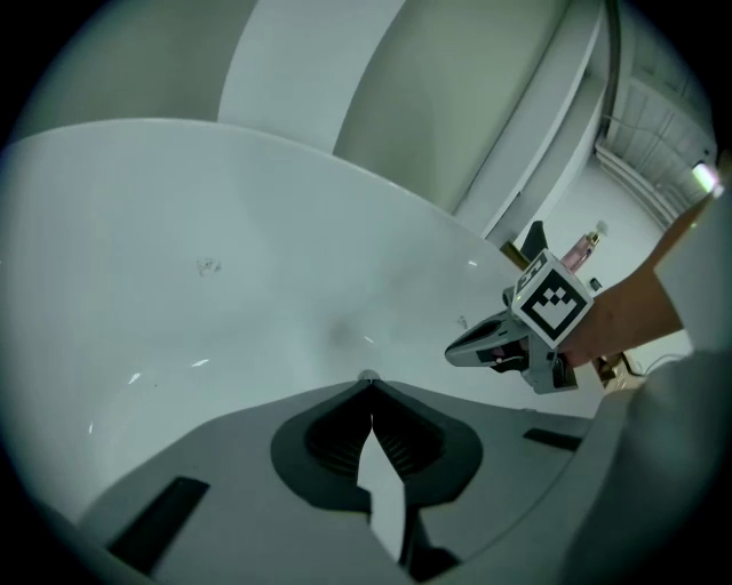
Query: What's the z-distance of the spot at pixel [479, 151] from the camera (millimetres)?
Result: Close to 609 mm.
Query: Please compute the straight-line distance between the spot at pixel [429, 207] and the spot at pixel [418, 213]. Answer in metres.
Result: The distance is about 0.039 m.
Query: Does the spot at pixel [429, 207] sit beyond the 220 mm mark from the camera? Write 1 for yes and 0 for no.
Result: 1
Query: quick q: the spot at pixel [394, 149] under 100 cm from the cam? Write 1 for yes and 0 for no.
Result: 1
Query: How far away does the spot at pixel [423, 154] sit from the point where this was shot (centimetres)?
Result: 53.4 cm or so.
